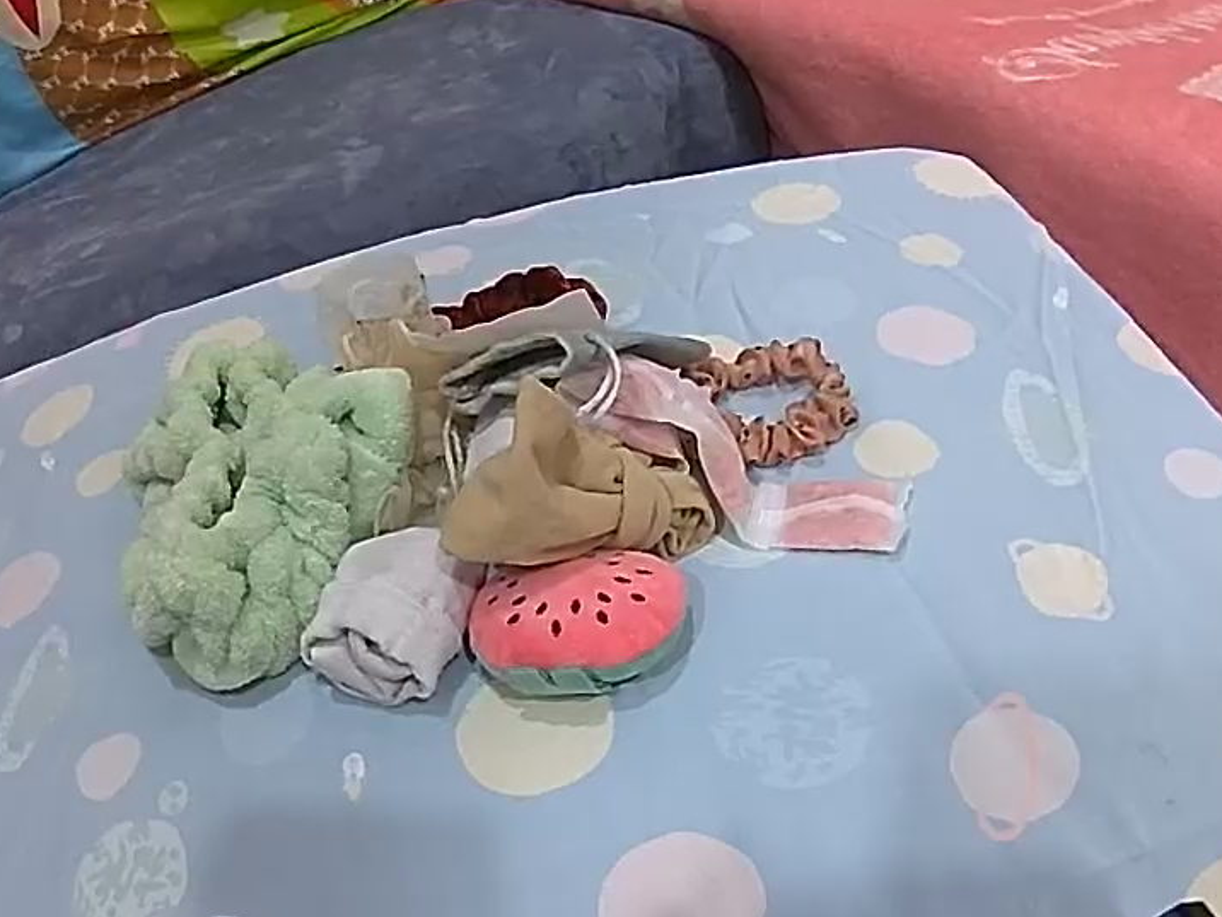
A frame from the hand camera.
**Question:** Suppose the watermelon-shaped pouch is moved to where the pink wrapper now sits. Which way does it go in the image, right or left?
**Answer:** right

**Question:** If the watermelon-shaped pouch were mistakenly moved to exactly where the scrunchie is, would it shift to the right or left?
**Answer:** right

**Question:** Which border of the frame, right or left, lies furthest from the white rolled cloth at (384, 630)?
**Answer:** right

